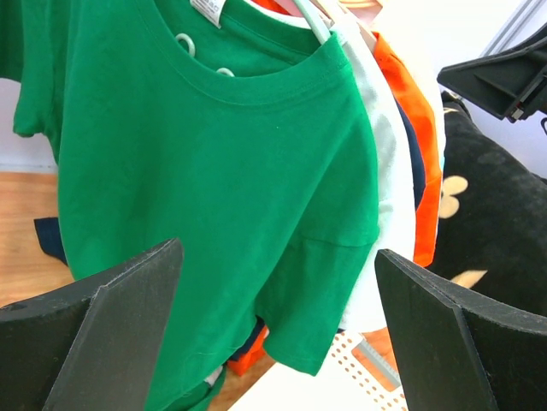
The green t-shirt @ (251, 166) sideways from the fingers: how far? (in inches) 0.9 inches to the left
Measured only along the gripper's pointing direction, how far away from the fingertips is the green t-shirt? (in inches) around 4.5 inches
